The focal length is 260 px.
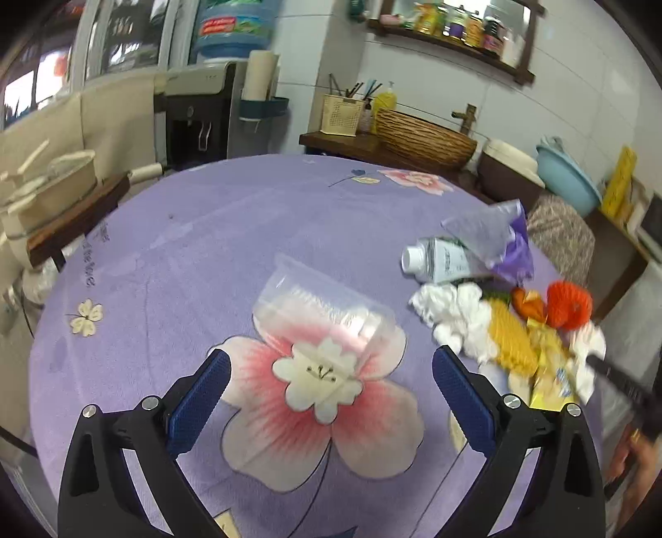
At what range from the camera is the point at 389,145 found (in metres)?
0.763

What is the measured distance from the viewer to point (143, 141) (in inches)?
24.71

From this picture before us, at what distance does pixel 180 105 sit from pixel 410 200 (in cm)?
80.9

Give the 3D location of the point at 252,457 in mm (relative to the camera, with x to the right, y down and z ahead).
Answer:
(-48, 108, 120)

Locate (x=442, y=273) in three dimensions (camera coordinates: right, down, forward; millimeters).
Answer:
(109, -4, 235)

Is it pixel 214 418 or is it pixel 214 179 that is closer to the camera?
pixel 214 418

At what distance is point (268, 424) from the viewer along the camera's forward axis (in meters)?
0.138

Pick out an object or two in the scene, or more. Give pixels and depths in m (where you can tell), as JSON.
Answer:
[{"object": "clear plastic cup", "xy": [318, 302]}, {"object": "white tube", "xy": [438, 260], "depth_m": 0.233}, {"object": "orange net", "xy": [569, 304]}, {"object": "clear bag", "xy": [484, 231]}, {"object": "worktop", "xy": [173, 231], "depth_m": 0.246}]

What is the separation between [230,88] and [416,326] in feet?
2.550

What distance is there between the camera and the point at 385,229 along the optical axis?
0.322m

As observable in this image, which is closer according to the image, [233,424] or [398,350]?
[233,424]

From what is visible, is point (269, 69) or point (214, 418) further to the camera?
point (269, 69)

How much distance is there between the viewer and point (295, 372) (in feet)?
0.558

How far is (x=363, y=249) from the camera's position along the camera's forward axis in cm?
28.7

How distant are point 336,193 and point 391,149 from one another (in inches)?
21.41

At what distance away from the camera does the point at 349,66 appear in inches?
31.30

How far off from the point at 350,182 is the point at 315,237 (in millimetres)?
165

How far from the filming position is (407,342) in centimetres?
20.7
